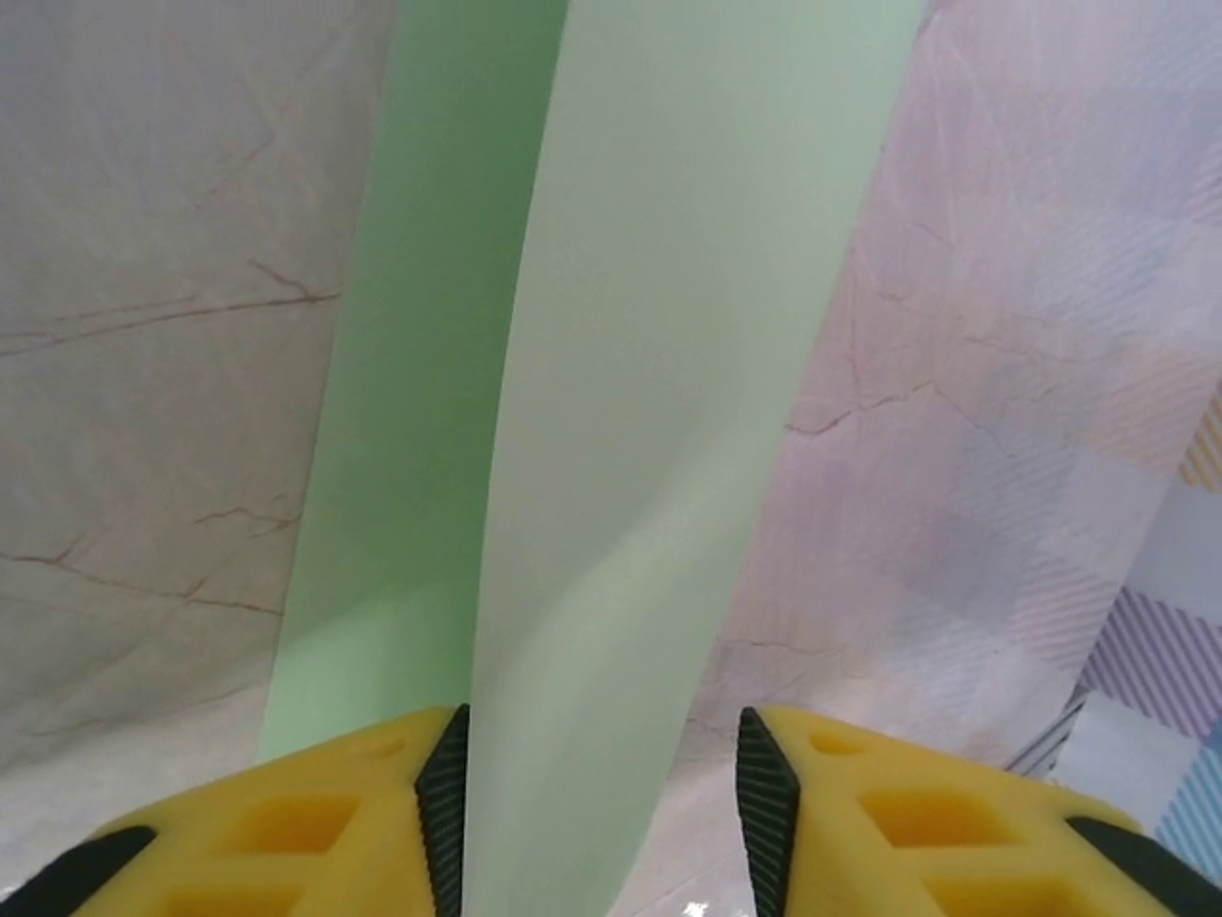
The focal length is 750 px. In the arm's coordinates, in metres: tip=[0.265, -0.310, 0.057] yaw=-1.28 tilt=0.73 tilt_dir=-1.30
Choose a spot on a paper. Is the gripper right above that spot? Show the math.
Paper: at (650, 421)
Where the gripper would land: (442, 604)
Gap right in the picture ≈ 0.044 m
Gap up in the picture ≈ 0.019 m
Picture right, in the arm's axes = (cos(yaw), sin(yaw)) = (cos(-1.28), sin(-1.28)) = (0.287, -0.958)
Picture up, in the arm's axes = (-sin(yaw), cos(yaw)) = (0.958, 0.287)
Move = gap right × picture right + gap up × picture up = 0.044 × (0.287, -0.958) + 0.019 × (0.958, 0.287) = (0.031, -0.037) m
Goal = tip + move = (0.265, -0.310) + (0.031, -0.037) = (0.296, -0.347) m
Distance to move = √(0.031² + (-0.037)²) = 0.048 m
Lined up (within 0.02 m)? 0.048 ≥ 0.02, so no
